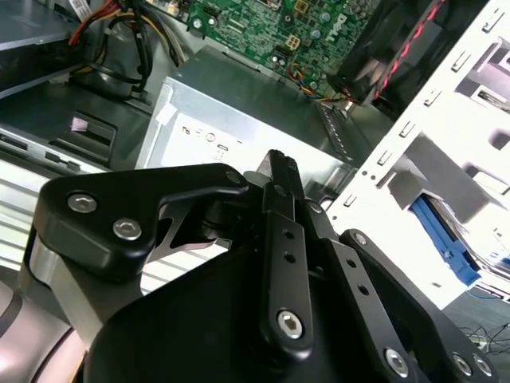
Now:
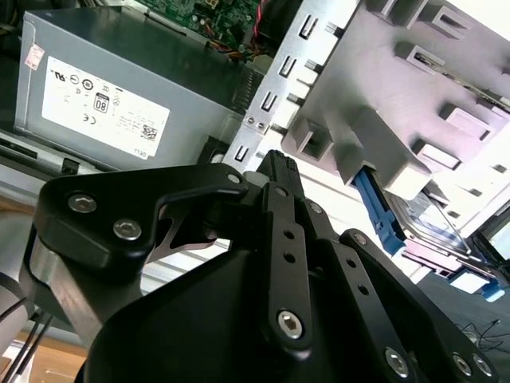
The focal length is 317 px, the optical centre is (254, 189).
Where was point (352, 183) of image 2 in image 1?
[410, 209]
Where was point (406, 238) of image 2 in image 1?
[479, 268]
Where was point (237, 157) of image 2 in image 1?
[346, 203]
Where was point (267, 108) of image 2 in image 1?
[381, 163]
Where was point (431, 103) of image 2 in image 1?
[486, 134]
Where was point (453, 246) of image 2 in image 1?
out of view
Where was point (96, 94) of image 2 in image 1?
[217, 145]
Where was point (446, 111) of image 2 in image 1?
[500, 141]
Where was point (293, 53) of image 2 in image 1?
[414, 118]
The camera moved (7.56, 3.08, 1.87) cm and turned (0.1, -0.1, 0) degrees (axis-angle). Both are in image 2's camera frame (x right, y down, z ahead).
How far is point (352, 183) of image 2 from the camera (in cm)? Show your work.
In image 1: (410, 209)
Lens distortion: small
With the camera's turn undone = (410, 209) rotated by (-0.1, 0.1, 0) degrees = (411, 210)
Shift in x = 411 − 352 = 59 px
Pixels from centre = 411 − 254 = 157 px
Depth = (focal length × move right − pixels from centre × move ahead) / shift = (317 × 7.56 − 157 × 1.87) / 59 = (2396.52 − 293.59) / 59 = 2102.93 / 59 = 35.6 cm
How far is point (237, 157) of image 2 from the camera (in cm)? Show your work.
In image 1: (346, 203)
Lens distortion: small
With the camera's turn undone = (346, 203) rotated by (-0.1, 0.1, 0) degrees = (347, 204)
Shift in x = 347 − 237 = 110 px
Pixels from centre = 347 − 254 = 93 px
Depth = (focal length × move right − pixels from centre × move ahead) / shift = (317 × 7.56 − 93 × 1.87) / 110 = (2396.52 − 173.91) / 110 = 2222.61 / 110 = 20.2 cm
